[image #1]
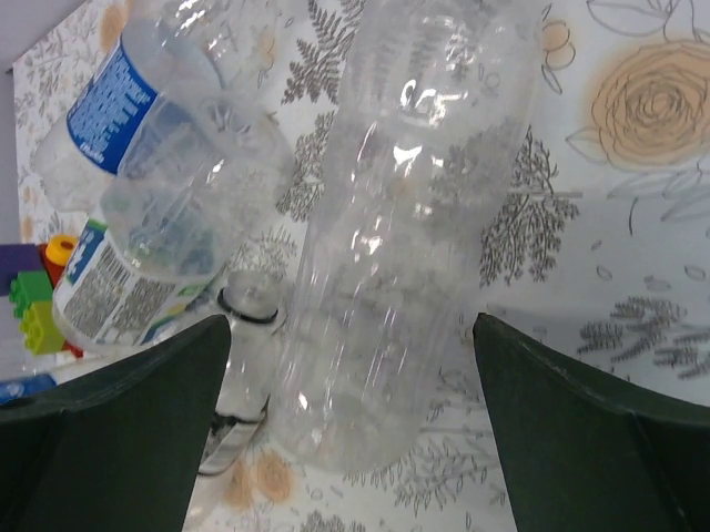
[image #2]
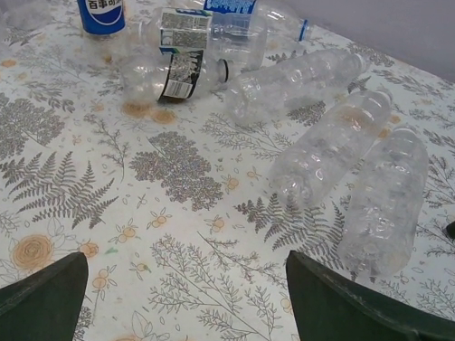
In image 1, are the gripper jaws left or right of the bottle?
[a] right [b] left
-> a
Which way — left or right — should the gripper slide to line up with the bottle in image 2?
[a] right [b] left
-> a
